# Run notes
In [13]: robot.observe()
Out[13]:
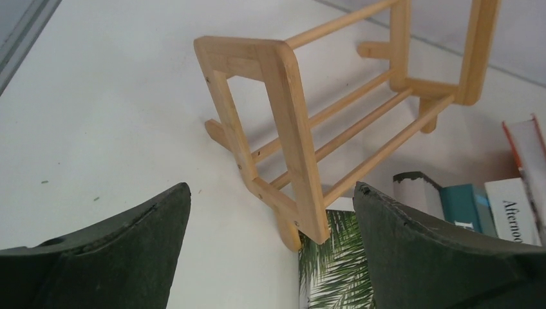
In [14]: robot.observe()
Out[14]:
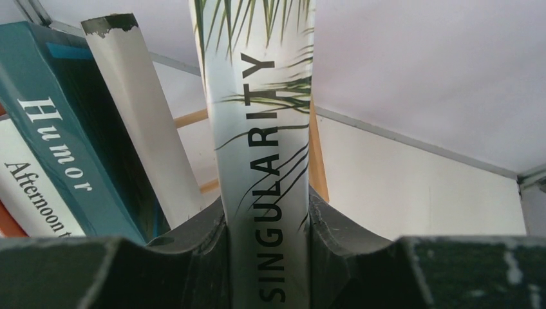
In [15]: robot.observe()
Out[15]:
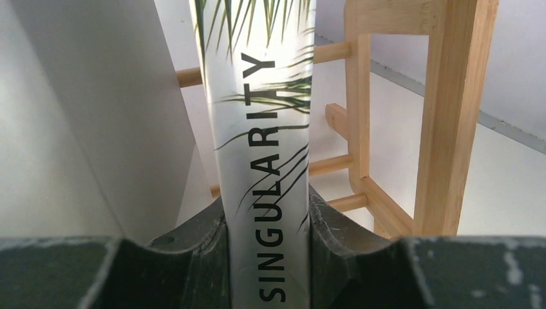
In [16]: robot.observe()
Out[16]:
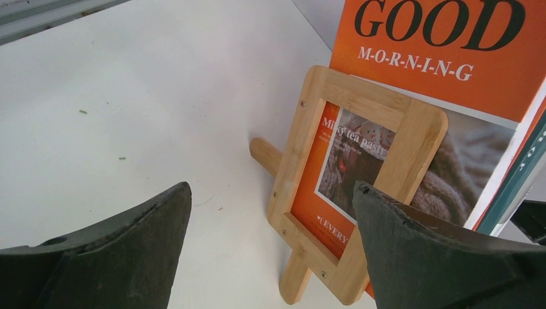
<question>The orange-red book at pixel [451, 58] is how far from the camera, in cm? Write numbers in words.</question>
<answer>nineteen centimetres</answer>
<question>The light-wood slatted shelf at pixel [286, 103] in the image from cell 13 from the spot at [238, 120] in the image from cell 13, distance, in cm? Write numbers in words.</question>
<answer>twelve centimetres</answer>
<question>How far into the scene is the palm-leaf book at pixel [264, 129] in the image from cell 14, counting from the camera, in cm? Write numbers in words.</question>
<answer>eight centimetres</answer>
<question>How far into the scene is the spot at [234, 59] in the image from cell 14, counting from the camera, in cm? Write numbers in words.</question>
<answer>eight centimetres</answer>
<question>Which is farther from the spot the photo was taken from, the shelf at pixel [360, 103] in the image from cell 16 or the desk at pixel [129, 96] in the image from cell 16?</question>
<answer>the desk</answer>
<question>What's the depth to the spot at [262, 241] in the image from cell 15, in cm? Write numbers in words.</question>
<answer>ten centimetres</answer>
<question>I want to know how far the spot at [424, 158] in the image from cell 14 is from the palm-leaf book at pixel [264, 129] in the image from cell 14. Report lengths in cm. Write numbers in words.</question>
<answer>sixty-four centimetres</answer>
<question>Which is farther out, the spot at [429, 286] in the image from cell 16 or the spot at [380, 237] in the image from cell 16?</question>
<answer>the spot at [380, 237] in the image from cell 16</answer>
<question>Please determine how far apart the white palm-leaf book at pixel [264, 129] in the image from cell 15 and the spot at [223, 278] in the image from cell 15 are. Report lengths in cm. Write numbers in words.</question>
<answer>five centimetres</answer>
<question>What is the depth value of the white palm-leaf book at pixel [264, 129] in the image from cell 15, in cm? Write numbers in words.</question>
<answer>eight centimetres</answer>
